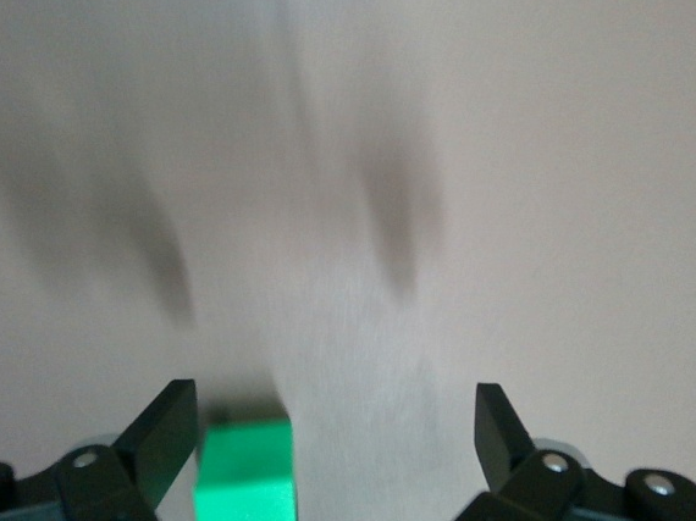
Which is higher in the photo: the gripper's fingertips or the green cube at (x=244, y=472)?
In the photo, the gripper's fingertips appear higher than the green cube at (x=244, y=472).
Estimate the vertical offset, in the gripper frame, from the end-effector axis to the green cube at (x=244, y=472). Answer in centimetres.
For the arm to point straight at the green cube at (x=244, y=472), its up/down shift in the gripper's own frame is 2.7 cm down.
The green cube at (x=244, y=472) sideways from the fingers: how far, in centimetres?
The side-to-side move that centers the gripper on the green cube at (x=244, y=472) is 3.5 cm left.
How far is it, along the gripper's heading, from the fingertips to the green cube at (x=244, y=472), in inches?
Along the gripper's pointing direction, the green cube at (x=244, y=472) lies ahead of the fingertips by 0.3 in.
